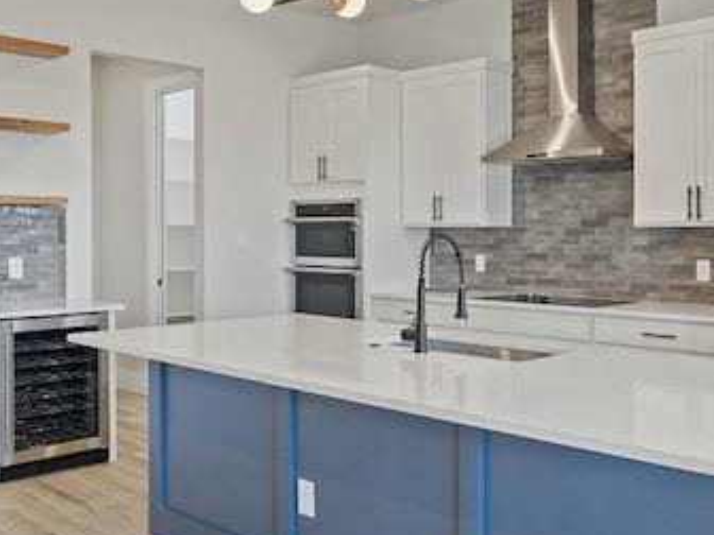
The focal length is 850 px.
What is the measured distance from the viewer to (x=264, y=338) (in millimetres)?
3193

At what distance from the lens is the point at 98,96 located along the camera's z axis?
7077 mm

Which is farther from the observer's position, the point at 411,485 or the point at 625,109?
the point at 625,109

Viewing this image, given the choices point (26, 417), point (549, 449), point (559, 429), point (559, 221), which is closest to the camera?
point (559, 429)

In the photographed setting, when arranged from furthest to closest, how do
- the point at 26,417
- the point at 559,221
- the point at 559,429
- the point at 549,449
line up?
1. the point at 559,221
2. the point at 26,417
3. the point at 549,449
4. the point at 559,429

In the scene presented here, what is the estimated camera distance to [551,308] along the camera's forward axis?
14.9ft

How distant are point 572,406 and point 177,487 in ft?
6.39

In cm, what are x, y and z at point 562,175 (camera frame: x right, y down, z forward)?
(129, -58, 525)

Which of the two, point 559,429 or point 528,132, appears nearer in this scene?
point 559,429

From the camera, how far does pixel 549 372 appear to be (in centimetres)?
243

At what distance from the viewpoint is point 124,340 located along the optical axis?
3.13 metres

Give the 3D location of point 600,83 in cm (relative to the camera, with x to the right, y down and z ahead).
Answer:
(147, -111, 502)

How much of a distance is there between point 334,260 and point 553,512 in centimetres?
383

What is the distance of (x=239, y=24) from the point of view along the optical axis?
5839mm

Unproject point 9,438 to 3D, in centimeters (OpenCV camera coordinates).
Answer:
(-175, 86, 438)

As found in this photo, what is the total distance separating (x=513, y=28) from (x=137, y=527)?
377cm

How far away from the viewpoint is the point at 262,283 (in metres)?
6.07

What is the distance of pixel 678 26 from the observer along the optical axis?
4.29m

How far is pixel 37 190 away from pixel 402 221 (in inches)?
91.9

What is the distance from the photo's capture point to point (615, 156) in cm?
468

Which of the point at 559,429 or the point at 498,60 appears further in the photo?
the point at 498,60

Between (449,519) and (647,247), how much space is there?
117 inches

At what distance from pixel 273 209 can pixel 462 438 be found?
4.05 metres
